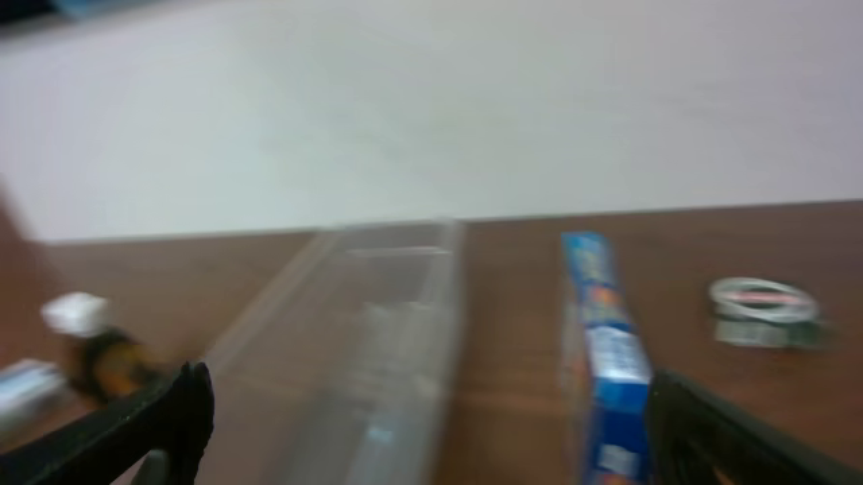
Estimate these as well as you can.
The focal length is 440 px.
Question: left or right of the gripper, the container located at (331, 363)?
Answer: left

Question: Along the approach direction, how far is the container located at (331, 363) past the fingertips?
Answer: about 24.8 centimetres

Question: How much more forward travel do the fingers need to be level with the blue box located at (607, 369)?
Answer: about 9.2 centimetres

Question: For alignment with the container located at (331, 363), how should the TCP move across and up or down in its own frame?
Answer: 9.1 centimetres left and 19.9 centimetres down

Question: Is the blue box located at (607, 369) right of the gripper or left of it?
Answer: right

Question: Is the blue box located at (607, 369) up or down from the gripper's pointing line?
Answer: down

